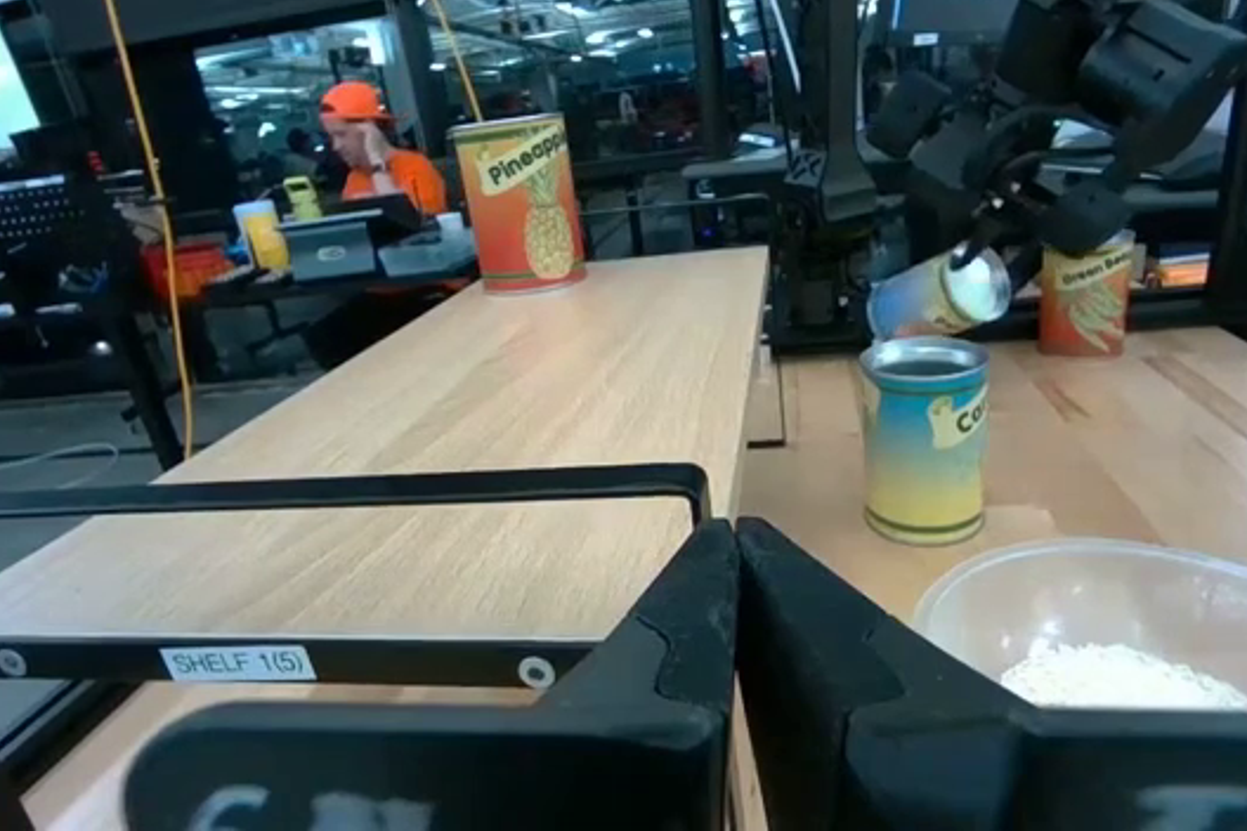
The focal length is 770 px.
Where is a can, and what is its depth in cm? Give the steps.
Position in the image: (924, 371)
Edge pixels: (923, 338), (923, 544)
Size in pixels = 544 - 338 = 206 px
True size ≈ 11.4 cm
Depth = focal length × true size / size in pixels = 770 × 11.4 / 206 = 42.6 cm
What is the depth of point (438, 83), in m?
3.325
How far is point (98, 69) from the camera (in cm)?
308.3
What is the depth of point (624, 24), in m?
3.267
